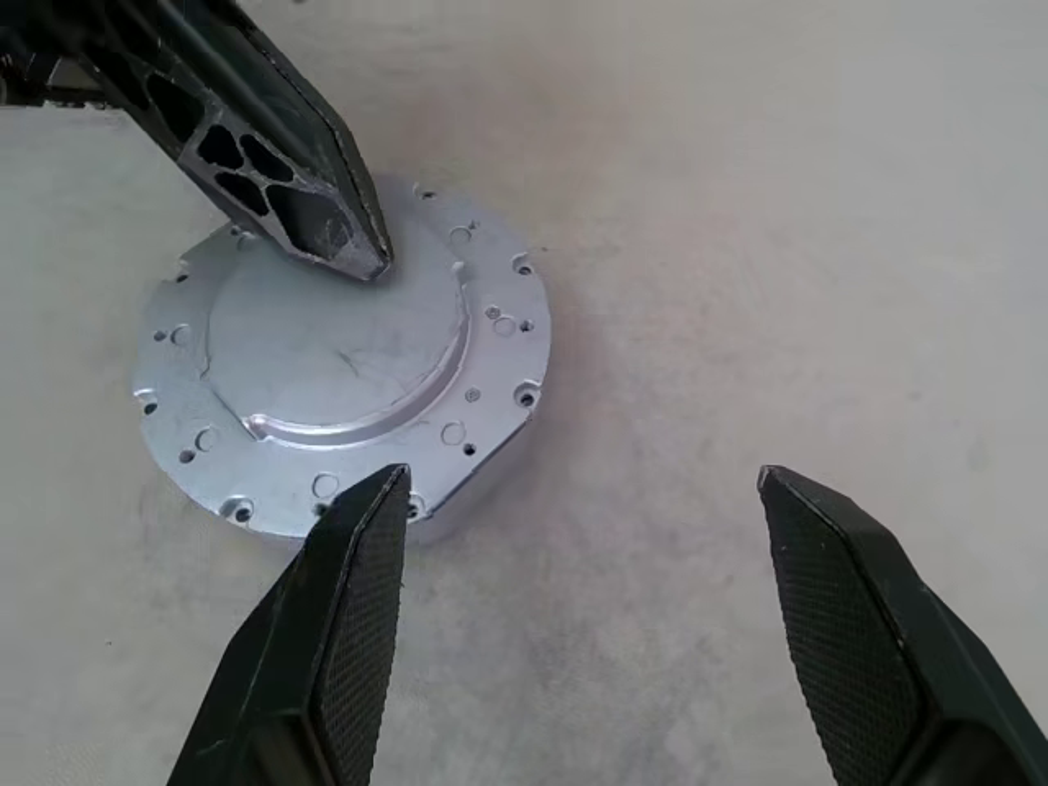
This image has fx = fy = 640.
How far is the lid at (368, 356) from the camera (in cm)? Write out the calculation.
Real size ≈ 9.0 cm
Edges: (137, 365), (549, 349)
Size in pixels = √((549 − 137)² + (365 − 349)²) = 412 px
Depth = focal length × real size ÷ size in pixels = 640 × 9.0 ÷ 412 = 14.0 cm
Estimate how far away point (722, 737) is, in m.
0.15
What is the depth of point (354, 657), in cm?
7.1
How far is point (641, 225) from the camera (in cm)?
21.6
